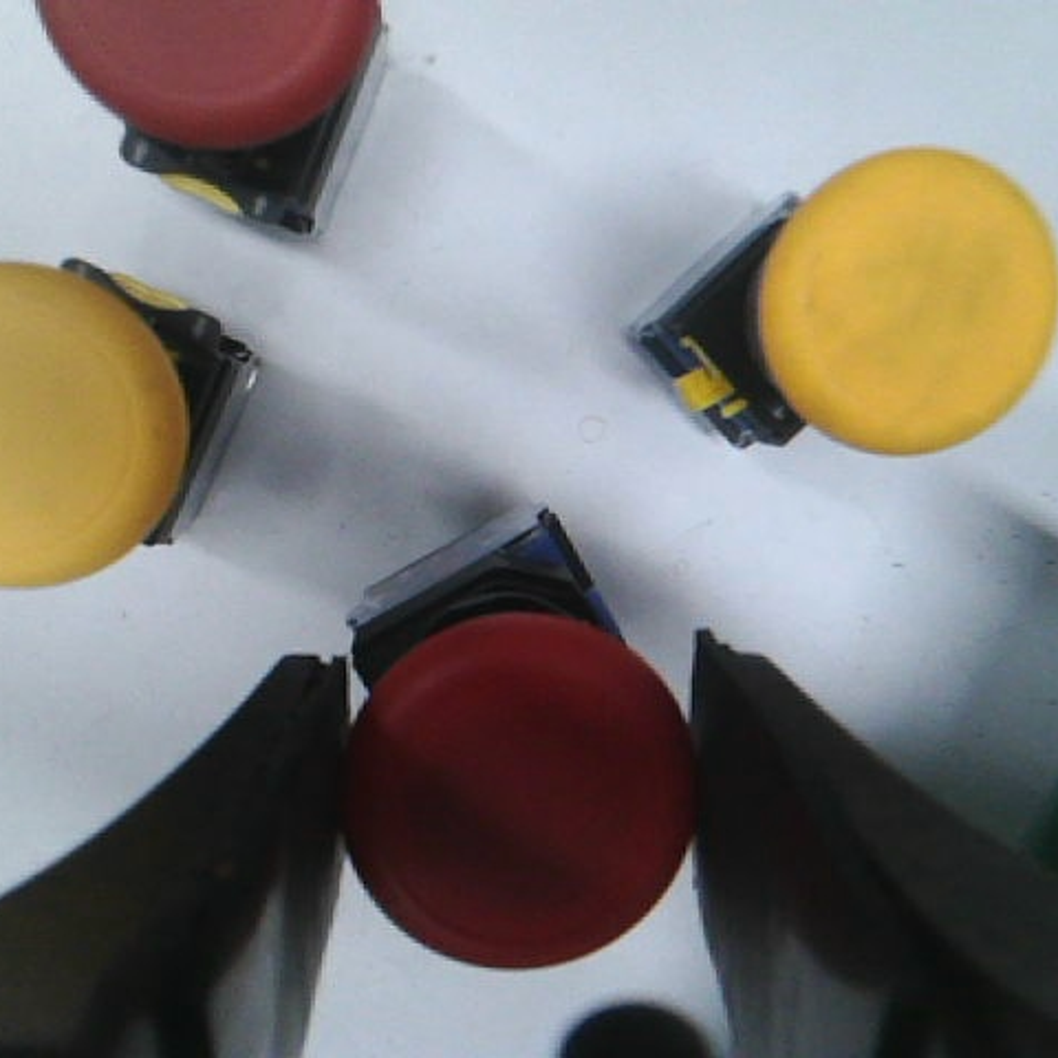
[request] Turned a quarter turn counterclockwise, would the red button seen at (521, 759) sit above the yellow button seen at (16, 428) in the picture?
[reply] yes
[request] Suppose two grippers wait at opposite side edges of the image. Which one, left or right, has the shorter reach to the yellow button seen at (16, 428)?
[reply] left
